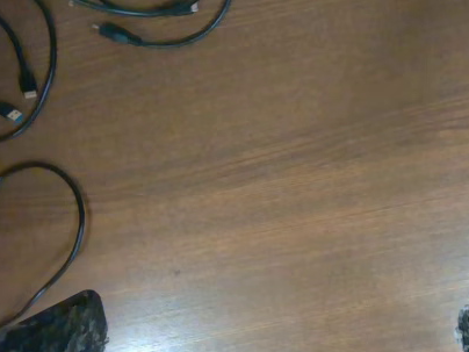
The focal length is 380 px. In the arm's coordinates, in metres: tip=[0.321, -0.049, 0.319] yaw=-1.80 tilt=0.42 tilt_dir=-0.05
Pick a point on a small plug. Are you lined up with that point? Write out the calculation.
Small plug: at (112, 30)
Going straight down, the gripper lands at: (314, 200)
Gap right in the picture ≈ -0.231 m
Gap up in the picture ≈ 0.190 m
Picture right, in the arm's axes = (cos(yaw), sin(yaw)) = (cos(-1.80), sin(-1.80)) = (-0.227, -0.974)
Picture up, in the arm's axes = (-sin(yaw), cos(yaw)) = (0.974, -0.227)
Move = gap right × picture right + gap up × picture up = -0.231 × (-0.227, -0.974) + 0.190 × (0.974, -0.227) = (0.237, 0.182) m
New position = tip + move = (0.321, -0.049) + (0.237, 0.182) = (0.558, 0.133) m
Length of the move = √(0.237² + 0.182²) = 0.299 m
Lined up (within 0.02 m)? 0.299 ≥ 0.02, so no
